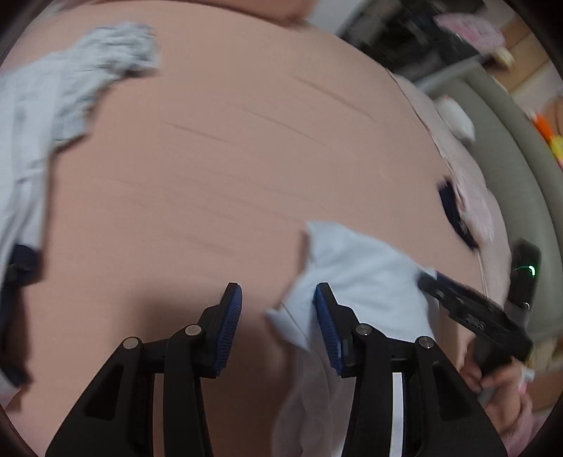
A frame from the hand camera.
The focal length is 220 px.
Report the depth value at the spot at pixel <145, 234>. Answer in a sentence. The camera sees the spot at pixel <145, 234> at a depth of 10.1cm.
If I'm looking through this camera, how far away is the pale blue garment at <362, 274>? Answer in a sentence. Seen from the camera, the pale blue garment at <362, 274> lies at a depth of 14.8cm.
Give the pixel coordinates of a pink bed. <246, 158>
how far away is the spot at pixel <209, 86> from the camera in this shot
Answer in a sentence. The spot at pixel <209, 86> appears at a camera distance of 16.7cm.
